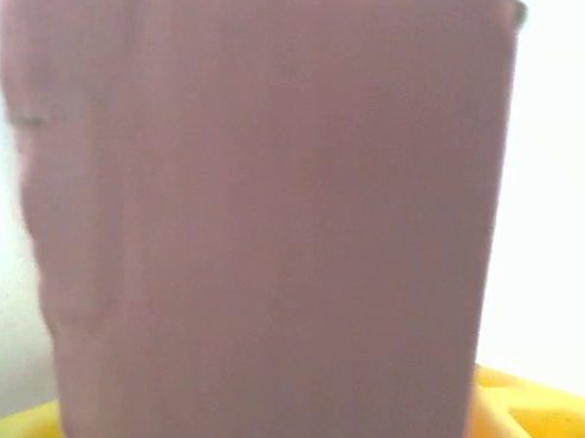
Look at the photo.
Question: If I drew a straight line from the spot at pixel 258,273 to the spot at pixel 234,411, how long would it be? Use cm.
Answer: 1.8 cm

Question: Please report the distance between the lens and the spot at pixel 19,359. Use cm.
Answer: 10.0 cm

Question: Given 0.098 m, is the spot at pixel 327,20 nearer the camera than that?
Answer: yes

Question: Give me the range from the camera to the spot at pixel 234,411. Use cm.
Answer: 5.7 cm

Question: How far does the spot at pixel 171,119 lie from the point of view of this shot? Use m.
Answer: 0.050 m

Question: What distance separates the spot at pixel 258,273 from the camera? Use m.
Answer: 0.053 m

